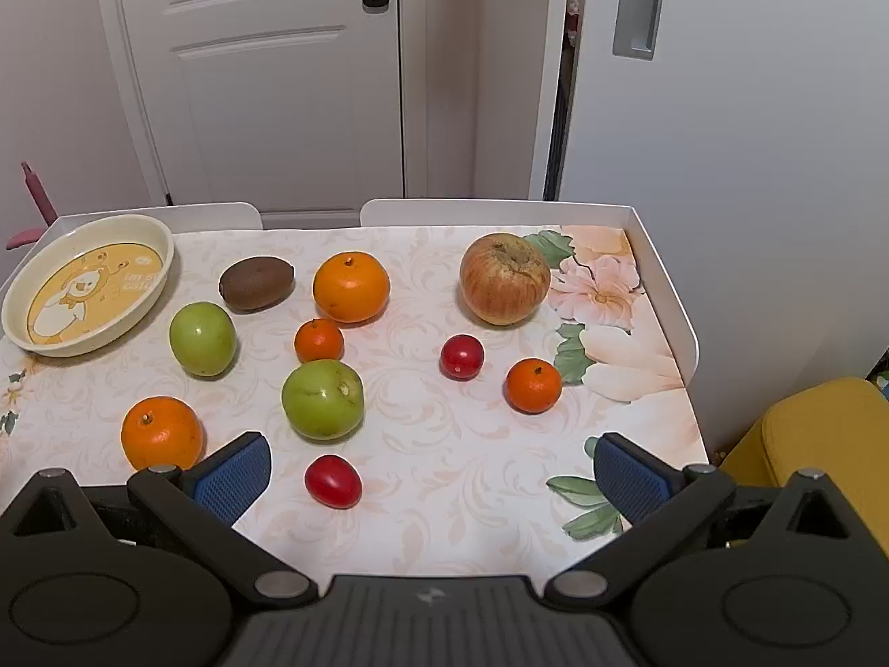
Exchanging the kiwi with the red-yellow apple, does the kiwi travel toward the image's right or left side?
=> Right.
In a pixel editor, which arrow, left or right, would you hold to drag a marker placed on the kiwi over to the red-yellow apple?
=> Right.
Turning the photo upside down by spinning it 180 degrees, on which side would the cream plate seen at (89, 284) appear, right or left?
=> Right.
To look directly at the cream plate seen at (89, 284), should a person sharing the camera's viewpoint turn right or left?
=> Left.
